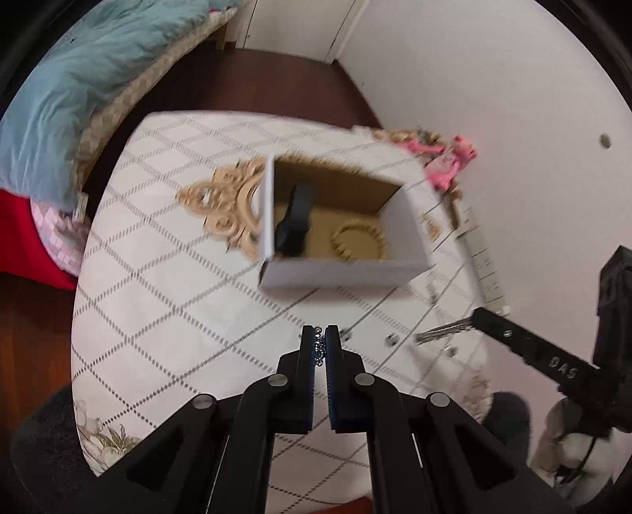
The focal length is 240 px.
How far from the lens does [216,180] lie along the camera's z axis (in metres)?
0.28

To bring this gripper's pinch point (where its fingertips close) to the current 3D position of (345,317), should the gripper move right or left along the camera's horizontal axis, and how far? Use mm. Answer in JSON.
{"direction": "right", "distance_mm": 31}

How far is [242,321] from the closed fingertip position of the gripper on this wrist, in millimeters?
121

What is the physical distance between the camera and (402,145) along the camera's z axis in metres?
0.85

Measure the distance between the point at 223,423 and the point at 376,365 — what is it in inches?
8.91

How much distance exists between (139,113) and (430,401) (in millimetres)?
1459

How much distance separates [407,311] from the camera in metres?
0.30

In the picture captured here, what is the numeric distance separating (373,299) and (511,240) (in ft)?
2.18

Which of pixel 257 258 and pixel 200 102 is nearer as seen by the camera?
pixel 257 258

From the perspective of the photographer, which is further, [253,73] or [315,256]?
[253,73]

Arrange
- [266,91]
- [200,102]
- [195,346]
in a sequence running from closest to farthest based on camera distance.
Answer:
[195,346] < [200,102] < [266,91]

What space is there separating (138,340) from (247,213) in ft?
0.62

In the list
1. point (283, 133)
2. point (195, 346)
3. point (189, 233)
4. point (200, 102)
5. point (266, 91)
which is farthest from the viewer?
point (266, 91)

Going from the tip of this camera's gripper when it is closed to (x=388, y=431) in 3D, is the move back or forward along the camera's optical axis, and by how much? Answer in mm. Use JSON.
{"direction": "back", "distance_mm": 79}

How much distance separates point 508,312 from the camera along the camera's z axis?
59.9 cm

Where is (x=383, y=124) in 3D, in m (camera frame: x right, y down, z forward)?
(0.391, -0.856, 1.222)

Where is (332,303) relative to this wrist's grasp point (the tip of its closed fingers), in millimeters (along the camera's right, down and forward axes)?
(17, 4, 136)

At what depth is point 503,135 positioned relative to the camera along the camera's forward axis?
55.9 centimetres

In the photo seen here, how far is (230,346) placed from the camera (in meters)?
0.21

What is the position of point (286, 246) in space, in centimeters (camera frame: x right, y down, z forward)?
(-3.3, -2.4, 25.4)

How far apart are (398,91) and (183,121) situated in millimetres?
1259

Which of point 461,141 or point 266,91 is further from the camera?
point 266,91

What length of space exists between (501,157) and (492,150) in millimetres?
47

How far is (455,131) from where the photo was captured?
76.4 centimetres

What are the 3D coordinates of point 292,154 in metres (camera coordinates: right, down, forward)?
(-0.039, -0.174, 0.342)

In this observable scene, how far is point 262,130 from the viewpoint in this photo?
0.34 m

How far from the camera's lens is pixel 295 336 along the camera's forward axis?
23.9 centimetres
